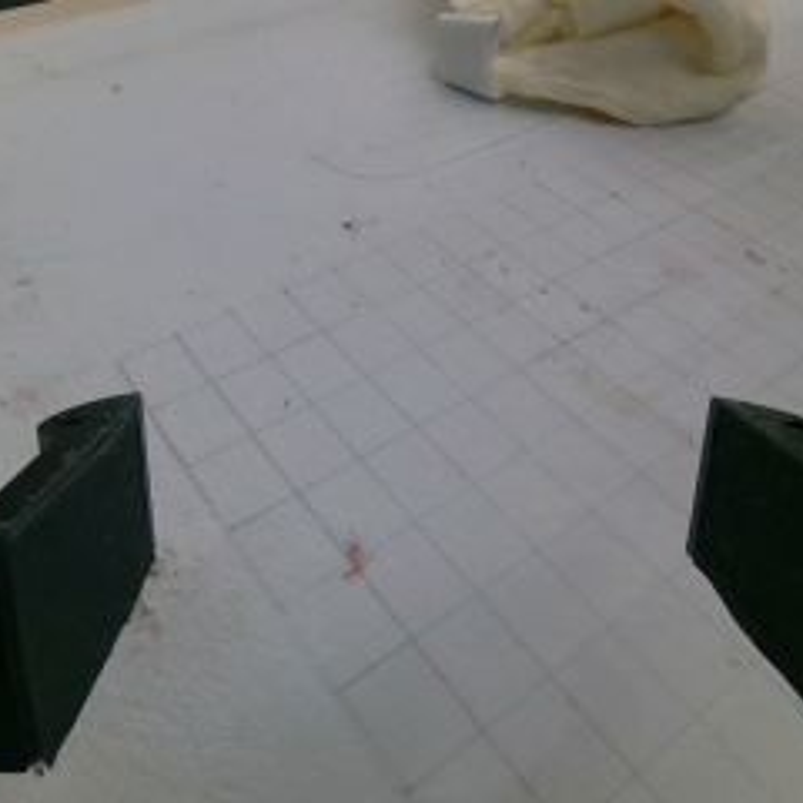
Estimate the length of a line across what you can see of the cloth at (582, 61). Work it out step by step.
Physical size ≈ 14.6 cm
Opposite edges: (436, 61), (764, 61)
Size in pixels = 764 − 436 = 328 px
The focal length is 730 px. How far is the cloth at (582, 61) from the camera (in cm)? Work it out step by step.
Distance from the camera = focal length × physical size / size in pixels = 730 × 14.6 / 328 = 32.5 cm
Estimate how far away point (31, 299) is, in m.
0.237
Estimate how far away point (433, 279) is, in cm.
24.9
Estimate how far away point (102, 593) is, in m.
0.084
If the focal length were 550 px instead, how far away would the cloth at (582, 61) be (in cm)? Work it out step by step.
Distance from the camera = focal length × physical size / size in pixels = 550 × 14.6 / 328 = 24.5 cm
